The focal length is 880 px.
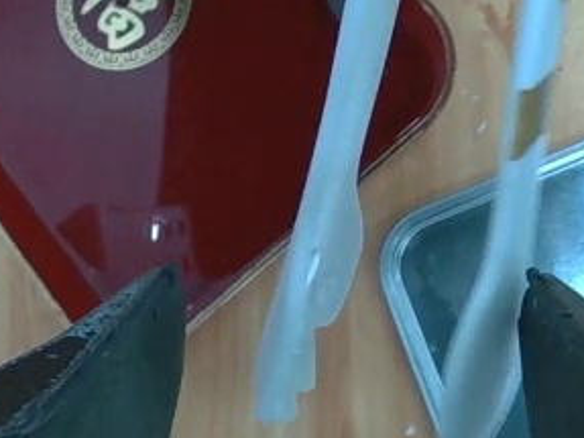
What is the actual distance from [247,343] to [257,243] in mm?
36

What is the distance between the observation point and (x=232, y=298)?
322 mm

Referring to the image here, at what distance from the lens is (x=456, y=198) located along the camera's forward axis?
299 millimetres

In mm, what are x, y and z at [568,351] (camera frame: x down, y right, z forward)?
(17, 36, 114)

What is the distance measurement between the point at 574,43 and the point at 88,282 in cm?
19.6

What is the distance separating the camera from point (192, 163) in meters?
0.33

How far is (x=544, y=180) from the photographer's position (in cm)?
29.5

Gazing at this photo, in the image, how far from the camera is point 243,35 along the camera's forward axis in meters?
0.33

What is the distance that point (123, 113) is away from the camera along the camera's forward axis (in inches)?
13.24

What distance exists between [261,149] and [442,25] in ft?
0.26

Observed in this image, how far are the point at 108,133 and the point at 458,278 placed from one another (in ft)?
0.46

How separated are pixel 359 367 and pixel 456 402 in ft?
0.12

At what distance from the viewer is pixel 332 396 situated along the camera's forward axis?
309 millimetres

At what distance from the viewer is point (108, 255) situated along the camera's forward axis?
333mm

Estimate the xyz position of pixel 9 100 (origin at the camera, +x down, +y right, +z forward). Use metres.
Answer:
(-0.046, -0.109, 0.349)

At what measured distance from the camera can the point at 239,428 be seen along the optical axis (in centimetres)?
31.7

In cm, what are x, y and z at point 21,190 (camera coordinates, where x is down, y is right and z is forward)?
(-1.1, -10.2, 34.4)
